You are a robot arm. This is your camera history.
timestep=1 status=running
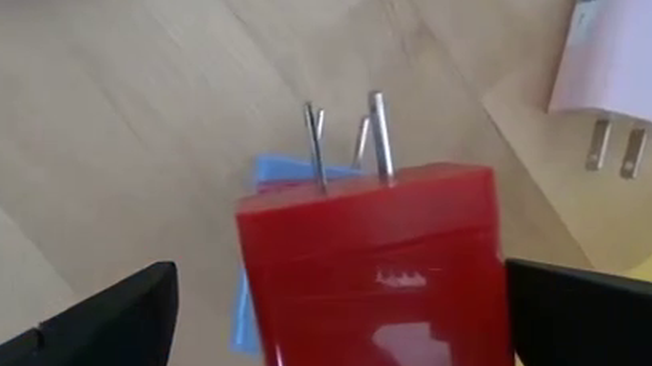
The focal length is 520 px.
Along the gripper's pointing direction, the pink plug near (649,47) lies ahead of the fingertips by 57 mm.
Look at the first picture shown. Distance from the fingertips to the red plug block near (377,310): 21 mm.
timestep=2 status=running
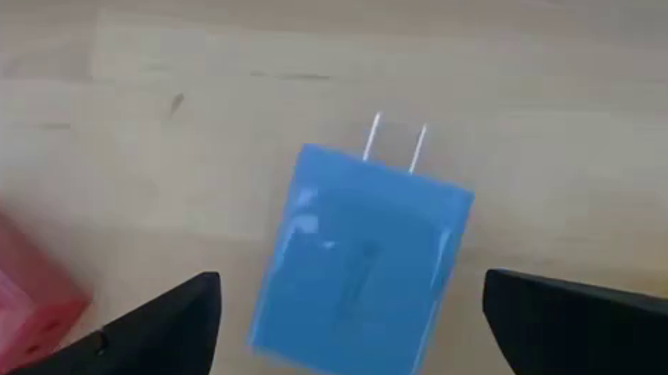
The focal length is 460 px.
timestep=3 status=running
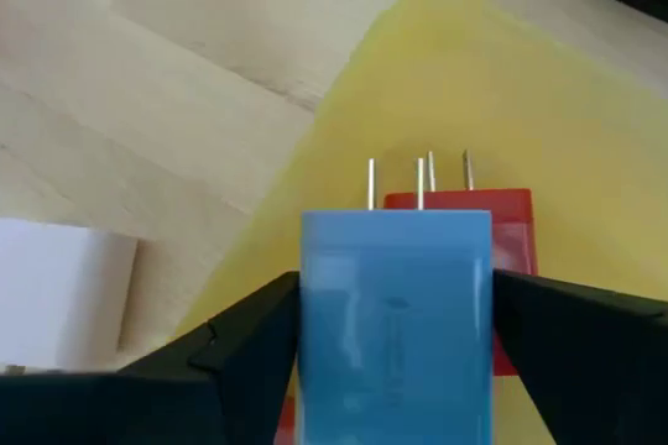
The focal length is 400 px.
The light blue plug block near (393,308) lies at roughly 89 mm from the camera.
